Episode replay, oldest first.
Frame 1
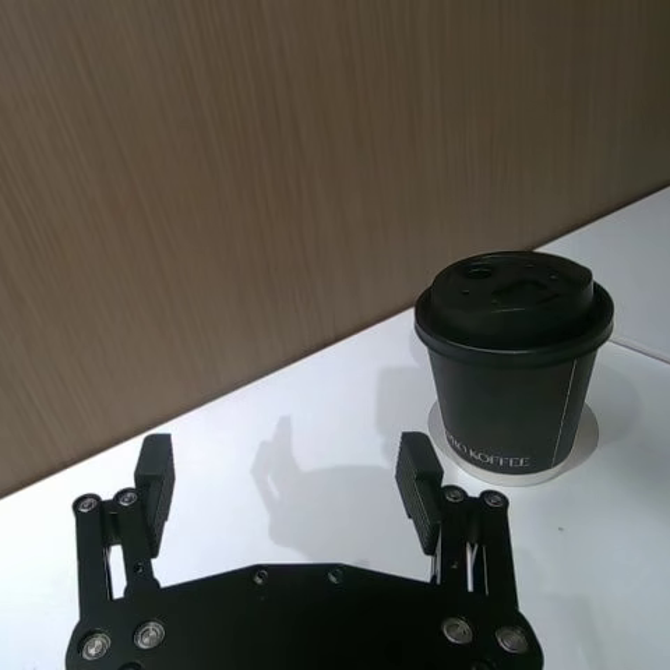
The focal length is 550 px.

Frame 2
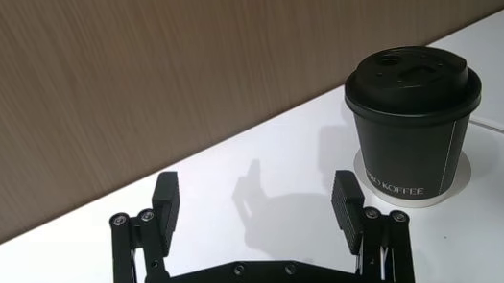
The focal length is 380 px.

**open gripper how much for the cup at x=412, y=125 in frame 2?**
Something like 8.2cm.

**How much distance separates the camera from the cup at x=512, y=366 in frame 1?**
22.2cm or so.

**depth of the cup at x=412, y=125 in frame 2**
I'd estimate 22.1cm.

